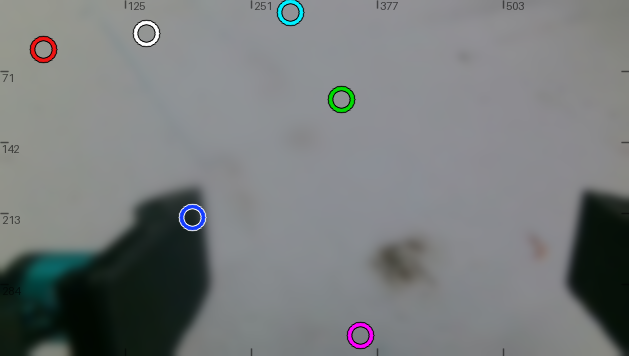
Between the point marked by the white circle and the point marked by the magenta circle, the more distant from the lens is the point marked by the white circle.
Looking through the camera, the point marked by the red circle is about 22.9cm away.
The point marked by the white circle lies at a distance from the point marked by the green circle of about 11.6cm.
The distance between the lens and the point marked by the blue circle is 9.3cm.
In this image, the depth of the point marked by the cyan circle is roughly 28.0cm.
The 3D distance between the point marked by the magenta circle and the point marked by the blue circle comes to 7.1cm.
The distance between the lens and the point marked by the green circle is 22.0cm.
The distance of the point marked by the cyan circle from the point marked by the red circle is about 13.7cm.
